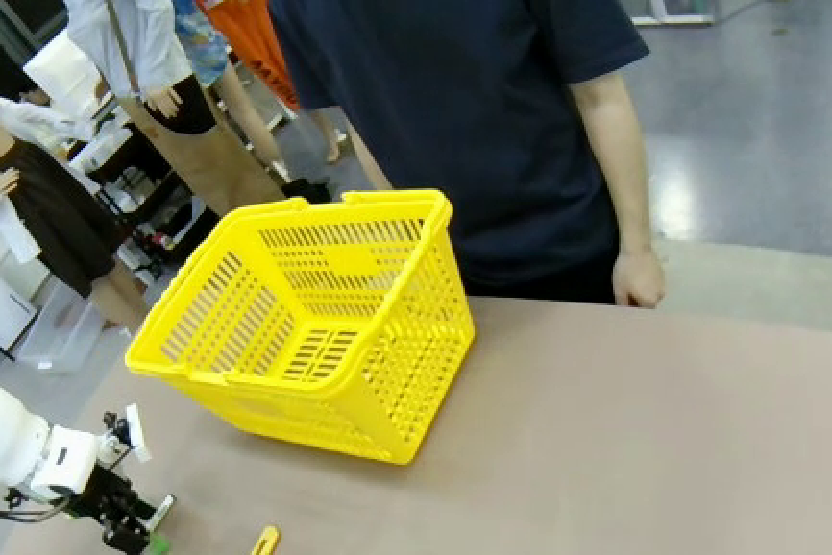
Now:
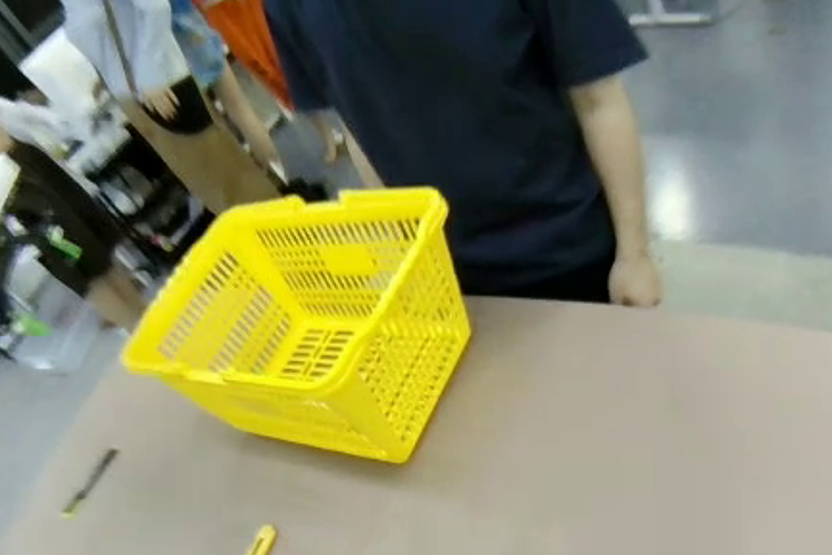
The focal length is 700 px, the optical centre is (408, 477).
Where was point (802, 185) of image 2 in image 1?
[805, 185]
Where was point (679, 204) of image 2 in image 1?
[682, 204]
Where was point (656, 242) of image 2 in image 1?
[660, 241]
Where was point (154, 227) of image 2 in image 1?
[156, 226]
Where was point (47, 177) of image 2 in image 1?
[48, 176]
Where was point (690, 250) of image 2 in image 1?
[694, 249]
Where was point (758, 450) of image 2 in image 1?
[762, 451]
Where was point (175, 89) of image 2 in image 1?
[178, 88]
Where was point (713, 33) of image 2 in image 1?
[716, 34]
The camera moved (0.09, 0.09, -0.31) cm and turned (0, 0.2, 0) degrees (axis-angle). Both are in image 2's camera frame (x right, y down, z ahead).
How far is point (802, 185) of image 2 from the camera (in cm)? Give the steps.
Match in image 1: (805, 185)
Lens distortion: too large to triangulate
Estimated depth ~ 185.2 cm
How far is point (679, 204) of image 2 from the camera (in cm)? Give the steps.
Match in image 1: (682, 204)
Lens distortion: too large to triangulate
Estimated depth ~ 202.2 cm
